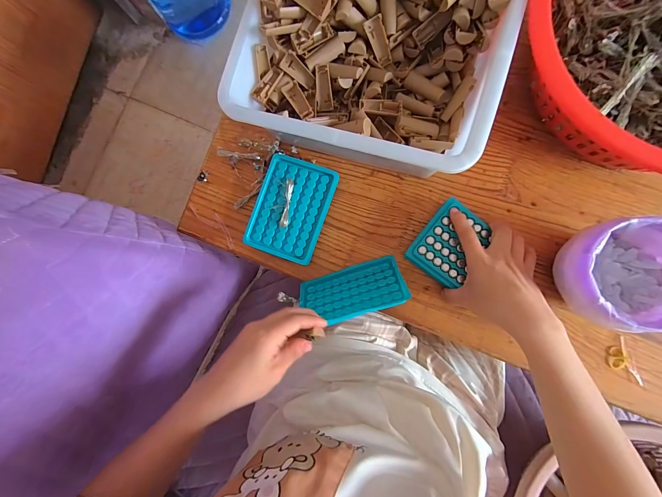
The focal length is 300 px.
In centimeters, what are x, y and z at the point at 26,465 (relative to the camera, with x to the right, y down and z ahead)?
(-30.3, 21.6, 29.5)

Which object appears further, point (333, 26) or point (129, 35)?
point (129, 35)

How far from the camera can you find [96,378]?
32.6 centimetres

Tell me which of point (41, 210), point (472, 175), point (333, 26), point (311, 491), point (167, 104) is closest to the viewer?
point (311, 491)

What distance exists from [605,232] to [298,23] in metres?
0.392

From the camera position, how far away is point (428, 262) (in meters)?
0.372

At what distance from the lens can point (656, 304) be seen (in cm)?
30.9

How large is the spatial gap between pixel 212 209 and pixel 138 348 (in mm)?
205

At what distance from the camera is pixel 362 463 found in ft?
0.876

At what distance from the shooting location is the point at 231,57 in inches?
12.89

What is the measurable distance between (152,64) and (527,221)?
50.20 inches

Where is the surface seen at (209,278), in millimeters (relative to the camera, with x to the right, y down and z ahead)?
(-177, 44, 432)

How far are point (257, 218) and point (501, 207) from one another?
0.325 m

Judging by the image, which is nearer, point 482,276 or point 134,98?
point 482,276

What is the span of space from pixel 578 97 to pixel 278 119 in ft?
0.965

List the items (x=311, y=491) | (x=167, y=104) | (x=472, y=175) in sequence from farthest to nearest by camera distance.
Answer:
(x=167, y=104) → (x=472, y=175) → (x=311, y=491)

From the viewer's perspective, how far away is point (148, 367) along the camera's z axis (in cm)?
38.8

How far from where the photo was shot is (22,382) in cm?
26.3

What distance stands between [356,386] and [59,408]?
12.34 inches

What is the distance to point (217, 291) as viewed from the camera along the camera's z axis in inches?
18.08

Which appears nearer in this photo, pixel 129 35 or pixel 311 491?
pixel 311 491

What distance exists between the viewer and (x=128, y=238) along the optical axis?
325mm

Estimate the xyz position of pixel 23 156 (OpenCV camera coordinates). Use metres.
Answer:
(-1.069, -0.318, 1.028)
